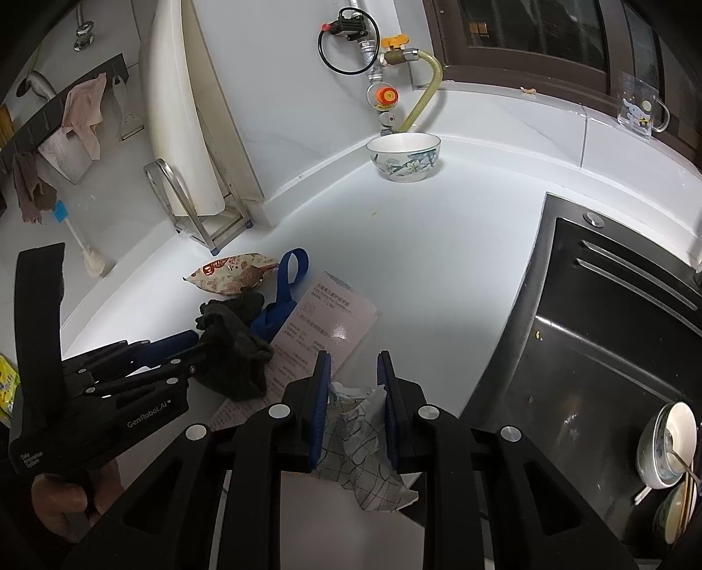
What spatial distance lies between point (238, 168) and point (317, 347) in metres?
0.290

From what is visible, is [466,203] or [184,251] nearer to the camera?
[466,203]

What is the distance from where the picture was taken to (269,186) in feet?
1.144

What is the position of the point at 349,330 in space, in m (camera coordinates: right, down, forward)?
(-0.003, 0.023, 0.199)

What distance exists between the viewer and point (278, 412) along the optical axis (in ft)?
0.248

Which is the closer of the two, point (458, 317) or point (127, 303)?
point (458, 317)

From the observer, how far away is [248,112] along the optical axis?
10.64 inches

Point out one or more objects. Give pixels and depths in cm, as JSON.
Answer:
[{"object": "counter", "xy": [439, 263], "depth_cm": 25.5}, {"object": "crumpled checked paper", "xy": [364, 443], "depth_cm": 9.2}]

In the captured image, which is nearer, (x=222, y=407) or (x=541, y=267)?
(x=222, y=407)

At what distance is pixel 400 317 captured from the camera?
0.731 feet

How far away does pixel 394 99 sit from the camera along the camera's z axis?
0.354m

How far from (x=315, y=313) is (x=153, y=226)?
47.1 cm

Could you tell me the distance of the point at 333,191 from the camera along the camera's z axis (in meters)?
0.407

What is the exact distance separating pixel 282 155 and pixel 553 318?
50.9cm

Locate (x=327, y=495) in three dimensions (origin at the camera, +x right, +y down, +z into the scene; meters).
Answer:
(-0.016, 0.126, 0.139)

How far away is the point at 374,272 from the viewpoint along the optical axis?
0.264 m

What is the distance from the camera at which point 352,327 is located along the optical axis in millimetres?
199

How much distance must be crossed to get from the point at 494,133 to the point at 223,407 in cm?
52.7
